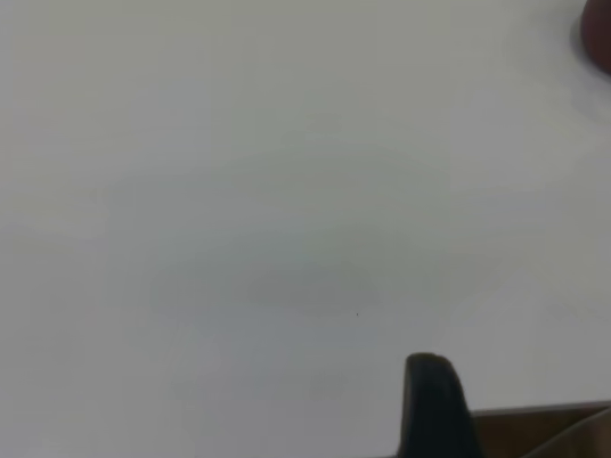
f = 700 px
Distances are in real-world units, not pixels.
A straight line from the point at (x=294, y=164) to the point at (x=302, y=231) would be 5.5 cm long.
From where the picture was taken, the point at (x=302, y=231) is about 48.8 cm away.
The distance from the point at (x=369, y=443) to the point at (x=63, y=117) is 33.4 cm.
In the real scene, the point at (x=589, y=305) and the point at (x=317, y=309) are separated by 17.6 cm, point to point.
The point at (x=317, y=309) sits 46.2 cm from the camera.
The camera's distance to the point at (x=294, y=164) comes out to 51.2 cm.
